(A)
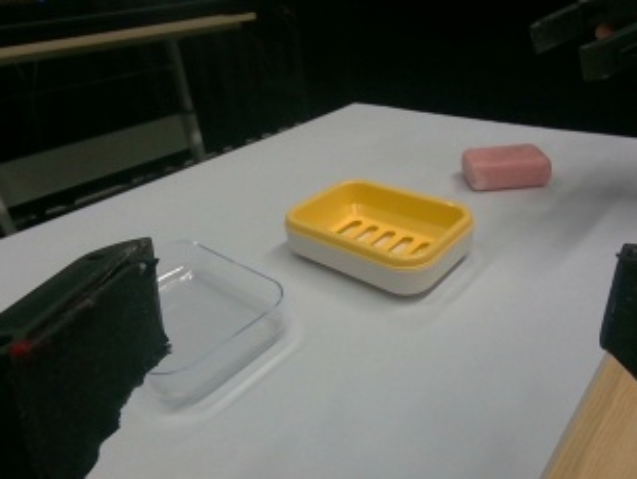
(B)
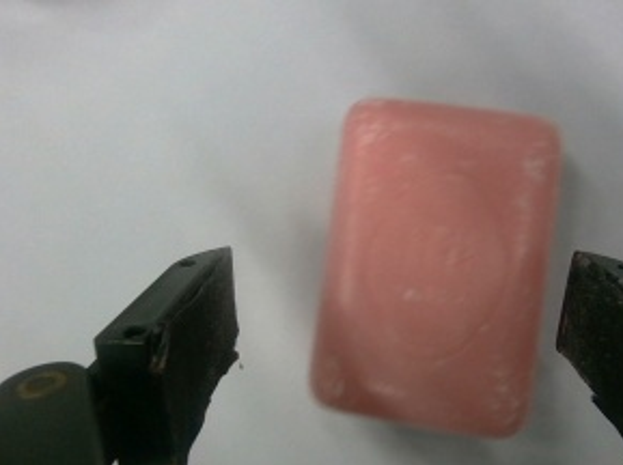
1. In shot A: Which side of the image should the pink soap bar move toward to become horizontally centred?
left
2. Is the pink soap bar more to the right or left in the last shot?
right
